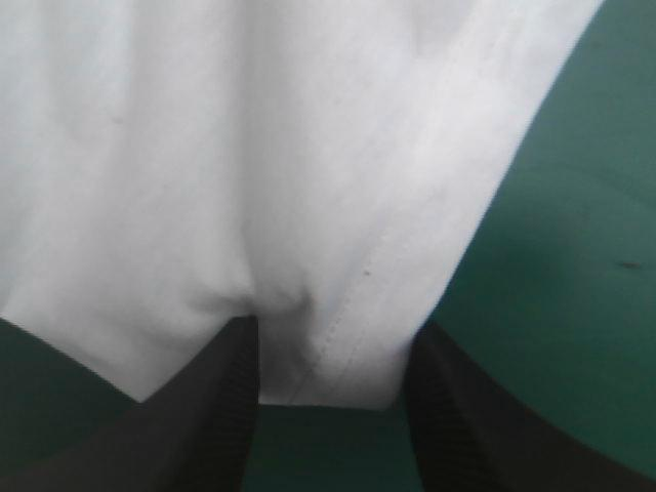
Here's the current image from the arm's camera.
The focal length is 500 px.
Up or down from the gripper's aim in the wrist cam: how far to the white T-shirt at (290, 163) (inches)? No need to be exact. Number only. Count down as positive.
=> -2
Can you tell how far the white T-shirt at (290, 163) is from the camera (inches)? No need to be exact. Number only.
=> 4
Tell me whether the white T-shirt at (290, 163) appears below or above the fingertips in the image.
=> above
